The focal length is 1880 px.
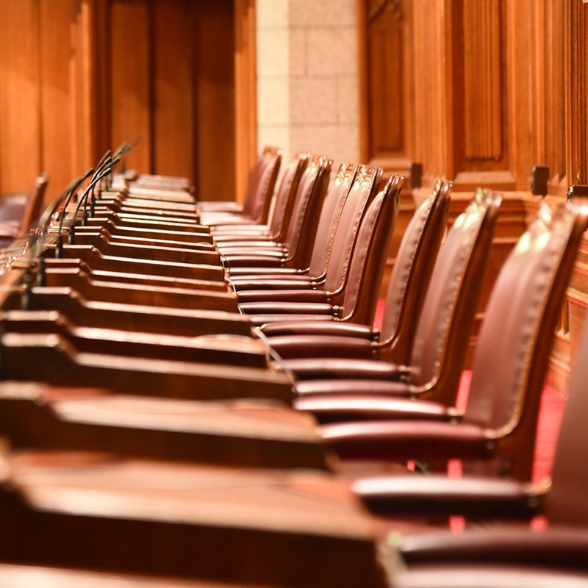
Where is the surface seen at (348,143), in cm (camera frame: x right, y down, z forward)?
(41, -114, 1426)

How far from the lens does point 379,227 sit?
5525 millimetres

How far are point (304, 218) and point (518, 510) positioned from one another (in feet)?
18.2

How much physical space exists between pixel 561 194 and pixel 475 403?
4992mm

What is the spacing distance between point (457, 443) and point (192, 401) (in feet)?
2.51

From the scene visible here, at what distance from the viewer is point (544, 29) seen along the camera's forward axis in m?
8.84

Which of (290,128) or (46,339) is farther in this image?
(290,128)

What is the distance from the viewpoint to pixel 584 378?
9.57 ft

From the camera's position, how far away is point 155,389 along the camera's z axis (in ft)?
8.97

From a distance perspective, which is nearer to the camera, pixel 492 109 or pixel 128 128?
pixel 492 109

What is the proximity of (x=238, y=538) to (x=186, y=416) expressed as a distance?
1.95 ft

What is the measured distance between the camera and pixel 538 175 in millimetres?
8815

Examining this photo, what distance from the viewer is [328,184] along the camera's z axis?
9.33 metres

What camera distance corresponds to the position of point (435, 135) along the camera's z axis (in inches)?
411

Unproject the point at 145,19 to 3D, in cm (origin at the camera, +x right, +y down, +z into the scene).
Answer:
(-128, -237, 1620)

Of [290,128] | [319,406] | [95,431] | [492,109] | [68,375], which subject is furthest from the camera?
[290,128]

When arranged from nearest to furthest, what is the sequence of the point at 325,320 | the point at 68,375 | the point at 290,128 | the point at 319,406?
1. the point at 68,375
2. the point at 319,406
3. the point at 325,320
4. the point at 290,128

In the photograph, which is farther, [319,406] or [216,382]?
[319,406]

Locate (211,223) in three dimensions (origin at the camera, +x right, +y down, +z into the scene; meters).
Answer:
(-0.48, -0.41, 10.86)

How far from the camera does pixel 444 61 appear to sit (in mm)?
9744

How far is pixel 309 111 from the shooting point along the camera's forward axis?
14284mm

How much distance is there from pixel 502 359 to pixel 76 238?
7.84ft

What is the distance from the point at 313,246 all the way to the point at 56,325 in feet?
16.8
